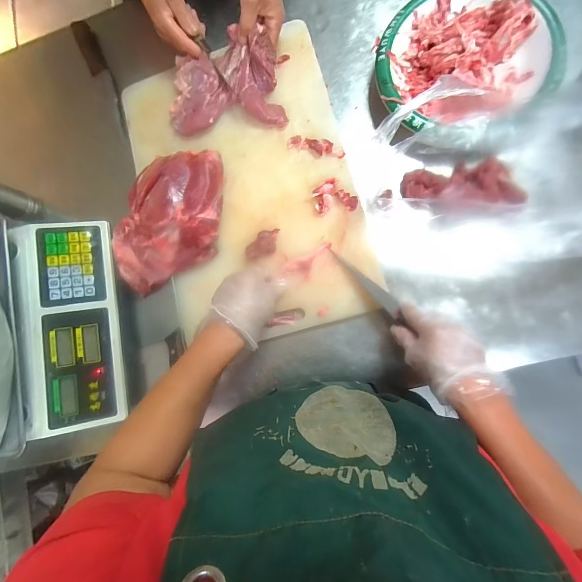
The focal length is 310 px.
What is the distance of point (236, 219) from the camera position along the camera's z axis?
0.505 metres

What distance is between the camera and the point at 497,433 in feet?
1.014

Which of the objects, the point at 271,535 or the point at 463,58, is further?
the point at 463,58

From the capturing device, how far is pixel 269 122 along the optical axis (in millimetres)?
514

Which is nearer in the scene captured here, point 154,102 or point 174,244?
point 174,244

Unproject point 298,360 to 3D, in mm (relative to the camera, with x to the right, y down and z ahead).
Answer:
(12, 109, 483)

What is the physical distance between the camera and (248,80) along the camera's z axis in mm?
522

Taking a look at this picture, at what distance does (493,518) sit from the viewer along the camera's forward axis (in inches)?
7.46

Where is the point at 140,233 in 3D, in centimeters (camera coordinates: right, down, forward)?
(-25.0, -9.5, 50.9)

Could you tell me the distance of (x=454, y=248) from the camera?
441mm

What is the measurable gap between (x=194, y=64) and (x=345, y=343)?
0.542 m

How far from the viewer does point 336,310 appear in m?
0.465

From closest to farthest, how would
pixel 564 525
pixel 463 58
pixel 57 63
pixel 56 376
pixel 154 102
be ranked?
pixel 564 525 → pixel 463 58 → pixel 56 376 → pixel 154 102 → pixel 57 63

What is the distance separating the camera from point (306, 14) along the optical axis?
1.885 ft

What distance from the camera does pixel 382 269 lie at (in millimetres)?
469

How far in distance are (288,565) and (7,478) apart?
2.525 ft

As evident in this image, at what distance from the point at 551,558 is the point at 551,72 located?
60.3 centimetres

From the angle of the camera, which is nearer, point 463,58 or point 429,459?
point 429,459

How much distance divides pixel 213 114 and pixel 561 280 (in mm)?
604

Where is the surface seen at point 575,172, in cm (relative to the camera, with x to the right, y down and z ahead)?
(37.9, -15.9, 41.0)

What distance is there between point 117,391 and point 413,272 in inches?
19.98

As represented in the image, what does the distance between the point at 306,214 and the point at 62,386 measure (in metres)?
0.472

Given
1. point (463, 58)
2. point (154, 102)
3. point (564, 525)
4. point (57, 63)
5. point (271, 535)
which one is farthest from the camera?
point (57, 63)
